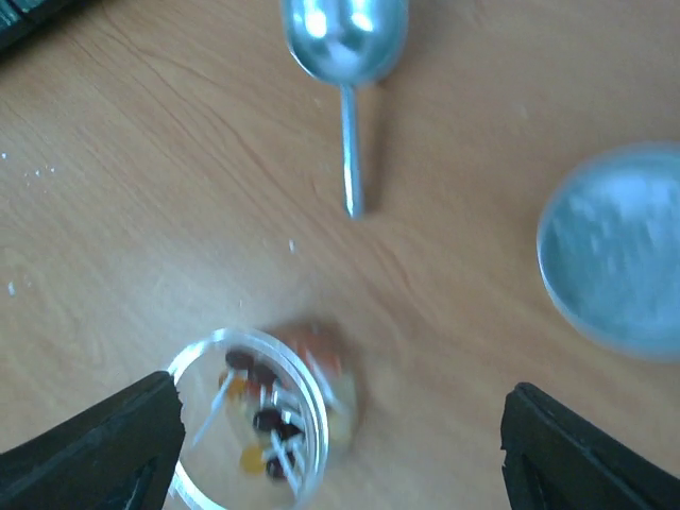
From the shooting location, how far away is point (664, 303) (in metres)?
0.176

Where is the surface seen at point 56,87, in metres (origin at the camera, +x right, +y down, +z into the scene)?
(-0.214, -0.125, 0.310)

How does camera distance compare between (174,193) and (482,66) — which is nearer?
(482,66)

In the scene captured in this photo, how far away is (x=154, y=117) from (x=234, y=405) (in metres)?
0.194

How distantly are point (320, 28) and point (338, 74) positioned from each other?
22 mm

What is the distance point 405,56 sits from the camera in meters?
0.224

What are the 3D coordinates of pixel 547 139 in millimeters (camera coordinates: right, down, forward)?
(99, -55, 198)

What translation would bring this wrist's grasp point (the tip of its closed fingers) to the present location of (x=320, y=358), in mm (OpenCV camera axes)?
(-12, 21, 124)

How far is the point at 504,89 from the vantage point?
0.206 meters

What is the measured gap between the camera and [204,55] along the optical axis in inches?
10.53

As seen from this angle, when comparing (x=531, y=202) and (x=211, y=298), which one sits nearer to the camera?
(x=531, y=202)

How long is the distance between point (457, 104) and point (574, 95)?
54 mm

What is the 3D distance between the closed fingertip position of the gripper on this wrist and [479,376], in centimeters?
12.6

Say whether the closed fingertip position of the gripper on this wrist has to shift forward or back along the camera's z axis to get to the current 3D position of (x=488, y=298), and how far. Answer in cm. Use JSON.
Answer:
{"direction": "forward", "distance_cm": 10.6}

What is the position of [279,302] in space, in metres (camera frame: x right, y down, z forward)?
(-0.035, 0.027, 0.237)

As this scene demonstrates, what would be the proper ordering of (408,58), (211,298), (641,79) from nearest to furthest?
1. (641,79)
2. (408,58)
3. (211,298)

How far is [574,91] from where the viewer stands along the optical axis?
0.642 feet

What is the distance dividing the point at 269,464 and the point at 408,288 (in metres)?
0.118

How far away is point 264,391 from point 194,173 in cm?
14.1

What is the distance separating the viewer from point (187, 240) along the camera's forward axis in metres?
0.261

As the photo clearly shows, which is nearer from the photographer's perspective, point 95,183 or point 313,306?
point 313,306

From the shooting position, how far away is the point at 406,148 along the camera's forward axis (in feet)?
0.722

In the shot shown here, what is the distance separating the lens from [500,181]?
0.668 feet

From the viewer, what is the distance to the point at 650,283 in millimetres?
178

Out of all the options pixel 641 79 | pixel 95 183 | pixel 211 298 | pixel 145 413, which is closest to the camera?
pixel 145 413

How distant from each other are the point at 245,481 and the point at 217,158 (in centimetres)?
19.2

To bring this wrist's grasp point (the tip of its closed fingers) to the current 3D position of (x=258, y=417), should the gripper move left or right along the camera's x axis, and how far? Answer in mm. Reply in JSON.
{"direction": "left", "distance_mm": 43}
